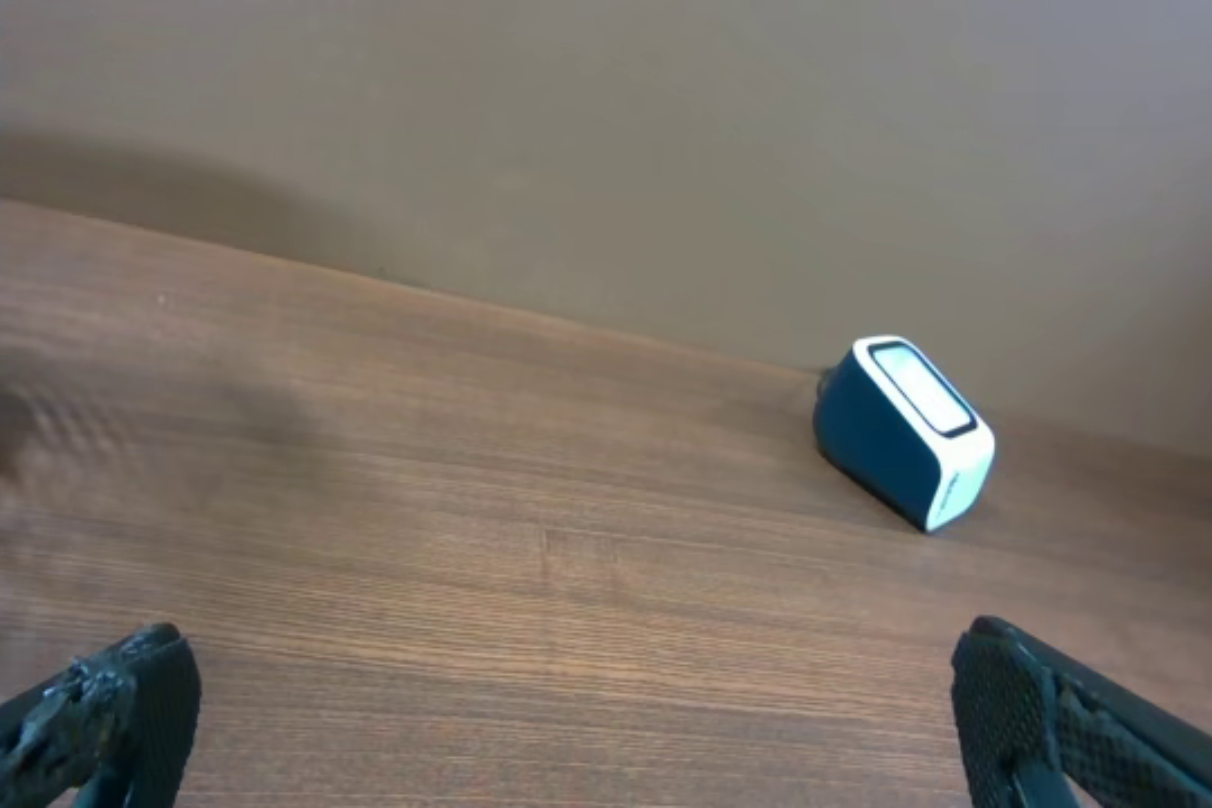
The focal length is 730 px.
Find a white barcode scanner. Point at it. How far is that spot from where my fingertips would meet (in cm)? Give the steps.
Where the fingertips would meet: pixel (571, 663), depth ≈ 9.5 cm
White barcode scanner: pixel (901, 434), depth ≈ 48.4 cm
Ahead = object depth - fingertip depth = 48.4 - 9.5 = 38.9 cm
Right of the fingertips ≈ 21.5 cm
Down from the fingertips ≈ -1.5 cm
Distance = sqrt(ahead^2 + right^2 + down^2) = sqrt(38.9^2 + 21.5^2 + (-1.5)^2) = 44.5 cm
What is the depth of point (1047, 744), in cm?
7.4
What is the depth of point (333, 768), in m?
0.245
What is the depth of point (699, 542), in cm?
41.3
